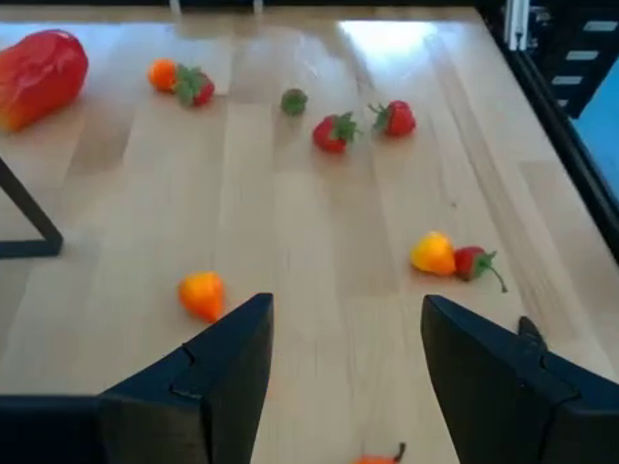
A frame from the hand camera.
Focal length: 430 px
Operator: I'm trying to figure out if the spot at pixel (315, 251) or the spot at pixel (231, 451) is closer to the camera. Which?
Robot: The spot at pixel (231, 451)
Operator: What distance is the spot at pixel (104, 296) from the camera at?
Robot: 0.317m
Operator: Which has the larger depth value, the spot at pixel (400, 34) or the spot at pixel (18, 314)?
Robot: The spot at pixel (400, 34)
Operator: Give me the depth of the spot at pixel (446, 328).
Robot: 0.090m
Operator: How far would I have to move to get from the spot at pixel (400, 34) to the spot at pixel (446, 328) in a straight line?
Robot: 0.545m
